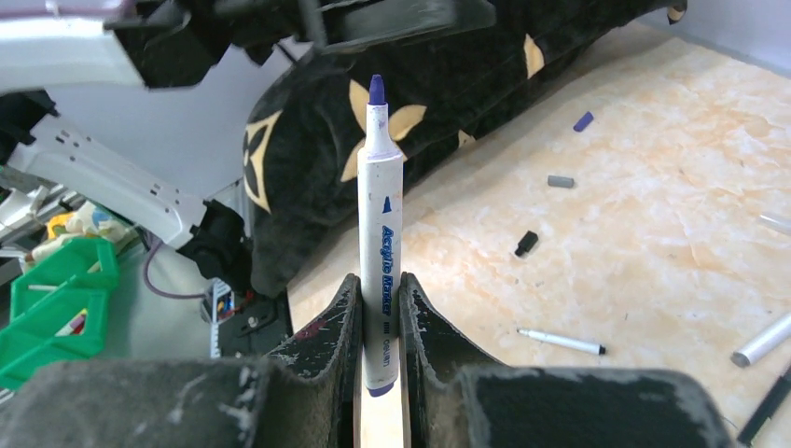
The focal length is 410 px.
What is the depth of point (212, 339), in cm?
60.5
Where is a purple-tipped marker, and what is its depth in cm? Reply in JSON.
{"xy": [371, 98], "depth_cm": 10.3}
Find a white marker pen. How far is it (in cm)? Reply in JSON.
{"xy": [380, 159], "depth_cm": 10.5}
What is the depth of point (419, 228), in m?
0.580
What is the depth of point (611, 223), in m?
0.463
